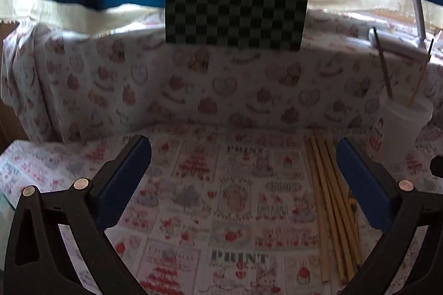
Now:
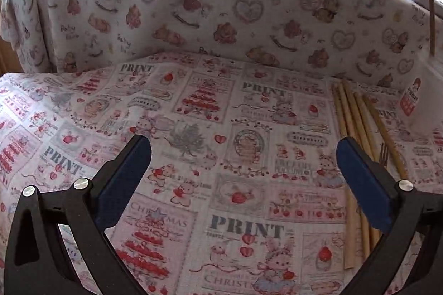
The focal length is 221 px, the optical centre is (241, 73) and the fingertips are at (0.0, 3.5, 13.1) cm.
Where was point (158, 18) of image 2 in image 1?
[150, 97]
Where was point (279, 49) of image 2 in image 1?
[255, 113]
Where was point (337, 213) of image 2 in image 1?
[311, 241]
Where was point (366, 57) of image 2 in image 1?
[332, 106]
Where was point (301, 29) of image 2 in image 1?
[271, 94]
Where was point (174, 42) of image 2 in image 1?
[166, 115]
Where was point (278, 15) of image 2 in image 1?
[250, 86]
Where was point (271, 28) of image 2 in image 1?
[245, 98]
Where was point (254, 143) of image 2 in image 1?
[239, 194]
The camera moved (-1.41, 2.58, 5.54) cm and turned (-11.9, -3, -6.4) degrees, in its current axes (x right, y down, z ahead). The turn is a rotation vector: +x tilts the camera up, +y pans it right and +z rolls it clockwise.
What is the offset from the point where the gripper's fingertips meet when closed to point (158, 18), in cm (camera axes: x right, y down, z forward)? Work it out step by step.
Match in image 1: (150, 97)
Lens distortion: too large to triangulate
Depth by eye ~ 26.5 cm
Right of the camera ~ -10.7 cm
Down from the camera ~ -7.1 cm
From the fingertips = (right, down, depth) - fingertips = (-10.7, -7.1, 26.5) - (0.0, 3.5, 13.1) = (-10.7, -10.6, 13.4) cm
Would the fingertips close on that exact spot? no
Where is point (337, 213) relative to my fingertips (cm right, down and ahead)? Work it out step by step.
Match in image 1: (311, 241)
Lens distortion: too large to triangulate
Depth by eye ~ 14.1 cm
Right of the camera ~ 7.8 cm
Down from the camera ~ 11.4 cm
From the fingertips = (right, down, depth) - fingertips = (7.8, 11.4, 14.1) - (0.0, 3.5, 13.1) = (7.8, 7.9, 1.0) cm
Would the fingertips close on that exact spot? no
